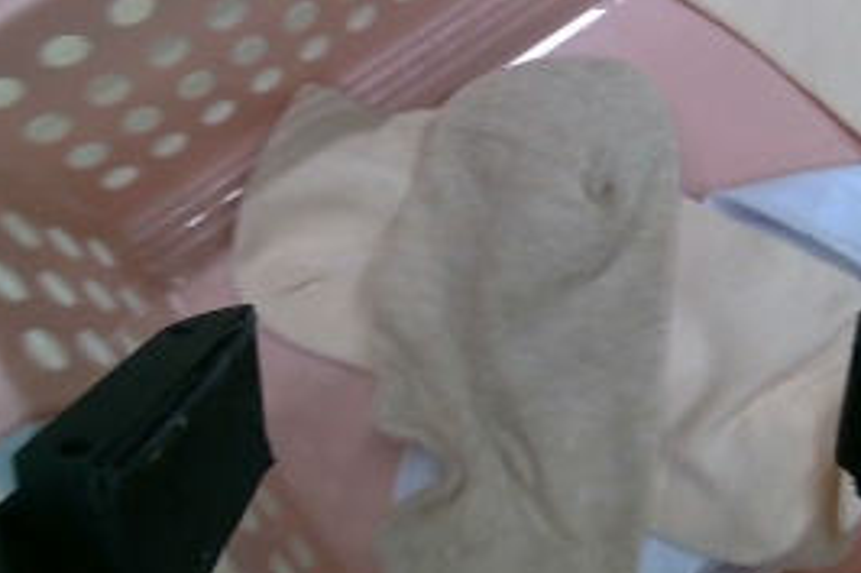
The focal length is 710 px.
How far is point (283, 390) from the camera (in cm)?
19.6
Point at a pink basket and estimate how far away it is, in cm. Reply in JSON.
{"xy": [53, 137], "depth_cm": 15.2}
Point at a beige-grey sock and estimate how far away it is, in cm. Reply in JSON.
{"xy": [525, 260], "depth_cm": 17.8}
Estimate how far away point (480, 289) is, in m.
0.181
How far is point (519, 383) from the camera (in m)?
0.176
